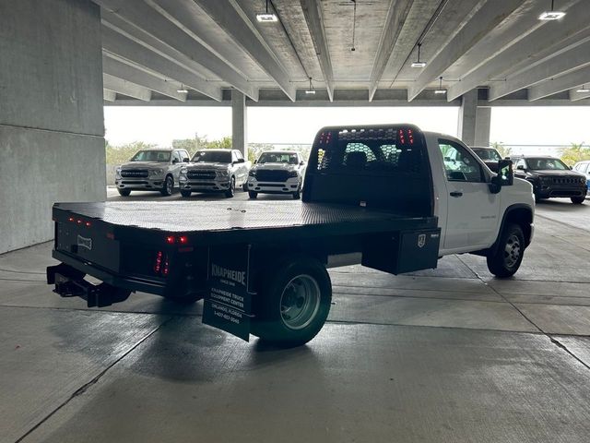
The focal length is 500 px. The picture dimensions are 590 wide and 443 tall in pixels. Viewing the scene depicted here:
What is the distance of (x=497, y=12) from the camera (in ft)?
43.3

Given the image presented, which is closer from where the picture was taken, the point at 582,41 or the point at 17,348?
the point at 17,348

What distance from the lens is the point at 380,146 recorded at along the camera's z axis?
6090 millimetres

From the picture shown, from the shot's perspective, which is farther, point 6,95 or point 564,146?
point 564,146

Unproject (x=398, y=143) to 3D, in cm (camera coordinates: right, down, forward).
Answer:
(120, -90, 584)

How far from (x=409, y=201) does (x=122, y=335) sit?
334cm

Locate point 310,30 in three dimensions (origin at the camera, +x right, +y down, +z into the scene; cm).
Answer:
(46, -580, 1535)

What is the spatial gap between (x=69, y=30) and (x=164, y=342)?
827cm

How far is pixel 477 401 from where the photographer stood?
3.59 m

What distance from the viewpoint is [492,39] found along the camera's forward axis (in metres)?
18.3

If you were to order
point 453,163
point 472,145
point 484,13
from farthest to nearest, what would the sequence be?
point 472,145
point 484,13
point 453,163

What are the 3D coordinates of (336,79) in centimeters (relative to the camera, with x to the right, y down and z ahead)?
(233, -784, 2795)

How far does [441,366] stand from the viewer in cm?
417

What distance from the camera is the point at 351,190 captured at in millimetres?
6266

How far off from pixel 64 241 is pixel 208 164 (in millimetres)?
14082

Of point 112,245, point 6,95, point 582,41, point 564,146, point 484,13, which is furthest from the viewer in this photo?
point 564,146

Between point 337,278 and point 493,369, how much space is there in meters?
3.47

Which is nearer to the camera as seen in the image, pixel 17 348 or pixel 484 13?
pixel 17 348

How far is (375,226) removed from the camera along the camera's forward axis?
467 cm

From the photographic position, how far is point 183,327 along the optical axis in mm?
5027

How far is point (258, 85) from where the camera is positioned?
30.1m

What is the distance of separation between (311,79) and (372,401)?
25.4 metres

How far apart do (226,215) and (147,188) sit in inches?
580
